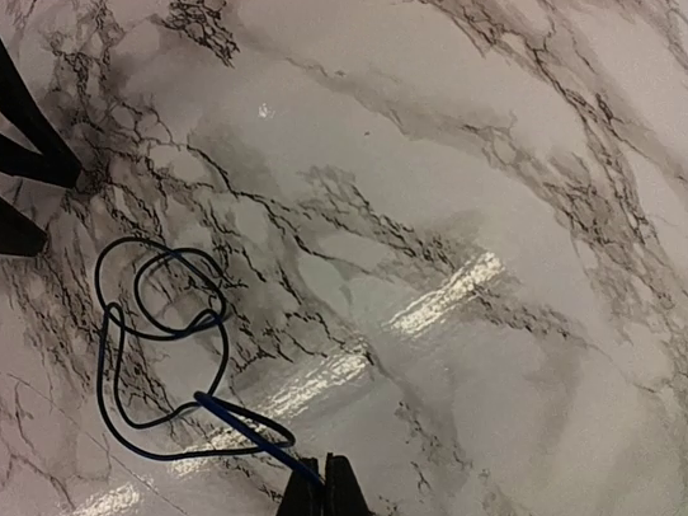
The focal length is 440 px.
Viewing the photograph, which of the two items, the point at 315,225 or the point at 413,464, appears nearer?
the point at 413,464

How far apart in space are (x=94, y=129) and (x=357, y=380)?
0.585 ft

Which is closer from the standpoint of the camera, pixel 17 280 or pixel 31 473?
pixel 31 473

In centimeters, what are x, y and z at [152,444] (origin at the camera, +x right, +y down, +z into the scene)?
(-7.8, 7.7, 15.8)

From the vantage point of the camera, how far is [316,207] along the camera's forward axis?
172mm

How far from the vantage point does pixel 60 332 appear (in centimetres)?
17.2

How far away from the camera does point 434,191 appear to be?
169mm

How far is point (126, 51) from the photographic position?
8.07 inches

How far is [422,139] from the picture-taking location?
6.87 inches

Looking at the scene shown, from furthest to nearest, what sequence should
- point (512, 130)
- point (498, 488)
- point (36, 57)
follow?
point (36, 57)
point (512, 130)
point (498, 488)

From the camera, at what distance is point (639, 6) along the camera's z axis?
0.594ft

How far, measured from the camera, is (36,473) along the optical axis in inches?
6.23

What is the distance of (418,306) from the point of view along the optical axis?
0.160 meters

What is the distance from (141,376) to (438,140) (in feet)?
0.516

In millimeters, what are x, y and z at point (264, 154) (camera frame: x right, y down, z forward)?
(-33, -44, 180)

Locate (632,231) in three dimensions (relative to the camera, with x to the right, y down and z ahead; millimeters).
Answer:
(121, -11, 157)

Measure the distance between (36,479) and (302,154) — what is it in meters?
0.202

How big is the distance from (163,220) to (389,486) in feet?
0.466

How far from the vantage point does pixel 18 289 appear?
0.180 metres

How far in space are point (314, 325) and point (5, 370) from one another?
16.3cm

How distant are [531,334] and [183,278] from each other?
5.47 inches

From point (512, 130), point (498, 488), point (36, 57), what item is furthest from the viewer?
point (36, 57)

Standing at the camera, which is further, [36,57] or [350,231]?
[36,57]
